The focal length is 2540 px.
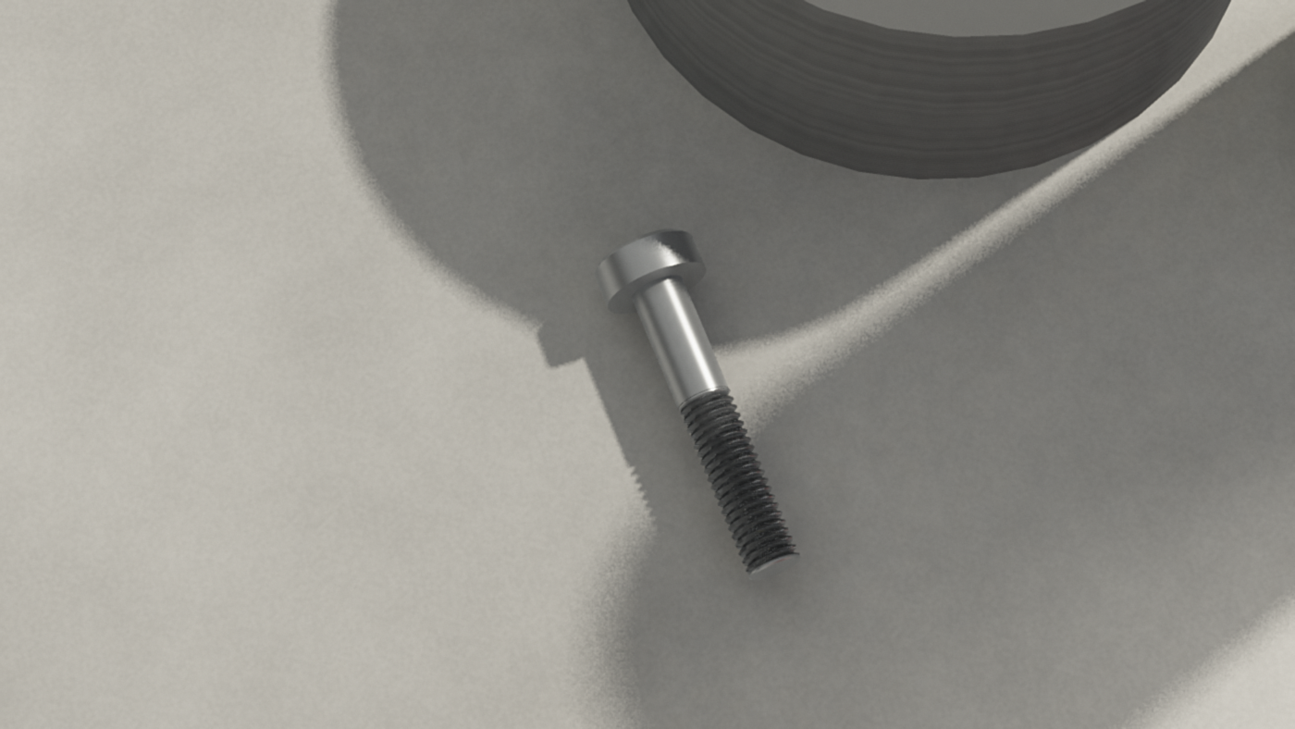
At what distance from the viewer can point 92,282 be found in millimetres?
371

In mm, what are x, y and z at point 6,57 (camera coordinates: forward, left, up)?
(383, 97, 46)

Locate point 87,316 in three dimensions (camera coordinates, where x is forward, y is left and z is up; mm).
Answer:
(370, 82, 7)

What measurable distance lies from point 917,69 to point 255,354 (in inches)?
4.09

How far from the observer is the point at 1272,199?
375 millimetres

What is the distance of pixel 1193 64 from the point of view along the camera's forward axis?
382 mm

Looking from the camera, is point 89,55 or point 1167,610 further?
point 89,55

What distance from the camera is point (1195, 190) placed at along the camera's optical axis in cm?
37.6

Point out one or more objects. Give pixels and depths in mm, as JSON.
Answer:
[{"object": "bolt", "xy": [698, 388], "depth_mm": 354}]

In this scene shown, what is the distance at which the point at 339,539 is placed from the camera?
1.178 ft

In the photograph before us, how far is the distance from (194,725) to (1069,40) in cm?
15.1

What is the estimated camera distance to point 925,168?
37.2cm

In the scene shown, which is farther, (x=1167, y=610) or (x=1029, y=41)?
(x=1167, y=610)

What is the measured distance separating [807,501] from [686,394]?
2.4 cm

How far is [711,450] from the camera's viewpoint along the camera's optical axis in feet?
1.155

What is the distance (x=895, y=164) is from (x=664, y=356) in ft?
0.153

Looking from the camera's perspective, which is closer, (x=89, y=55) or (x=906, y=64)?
(x=906, y=64)

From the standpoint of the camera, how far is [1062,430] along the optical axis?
0.364 m
